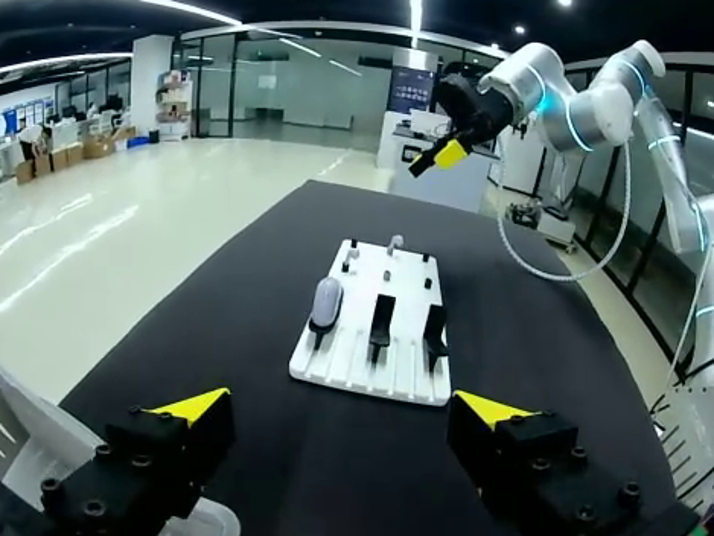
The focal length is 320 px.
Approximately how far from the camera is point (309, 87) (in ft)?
15.228

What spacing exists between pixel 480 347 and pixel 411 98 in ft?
13.540

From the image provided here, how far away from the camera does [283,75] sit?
4572 millimetres

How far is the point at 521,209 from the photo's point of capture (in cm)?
307.1

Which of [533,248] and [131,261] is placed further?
[131,261]

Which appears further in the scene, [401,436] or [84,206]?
[84,206]

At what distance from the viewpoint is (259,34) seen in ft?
13.967

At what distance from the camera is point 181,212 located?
7.797 feet

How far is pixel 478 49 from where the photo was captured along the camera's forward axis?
397.3 cm

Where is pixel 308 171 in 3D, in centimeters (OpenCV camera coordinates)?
(-55.9, -112.0, 356.7)

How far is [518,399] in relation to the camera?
28.6cm

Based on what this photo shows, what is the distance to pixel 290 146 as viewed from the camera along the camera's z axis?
15.252 ft

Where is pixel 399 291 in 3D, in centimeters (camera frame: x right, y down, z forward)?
(5.7, 3.1, 42.7)

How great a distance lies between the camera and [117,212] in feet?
7.475

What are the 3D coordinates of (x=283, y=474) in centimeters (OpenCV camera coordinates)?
(-5.4, 15.3, 19.8)

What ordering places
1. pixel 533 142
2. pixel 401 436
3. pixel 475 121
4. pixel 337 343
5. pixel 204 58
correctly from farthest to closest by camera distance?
pixel 204 58 → pixel 533 142 → pixel 475 121 → pixel 337 343 → pixel 401 436

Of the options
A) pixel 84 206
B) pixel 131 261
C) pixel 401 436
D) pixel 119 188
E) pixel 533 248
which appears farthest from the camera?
pixel 119 188

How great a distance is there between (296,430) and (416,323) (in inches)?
7.59

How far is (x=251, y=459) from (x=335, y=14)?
555.4 cm

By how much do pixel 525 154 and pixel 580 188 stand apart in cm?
114.1

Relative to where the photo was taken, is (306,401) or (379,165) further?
(379,165)

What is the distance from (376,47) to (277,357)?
5.380 meters

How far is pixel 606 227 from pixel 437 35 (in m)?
3.748
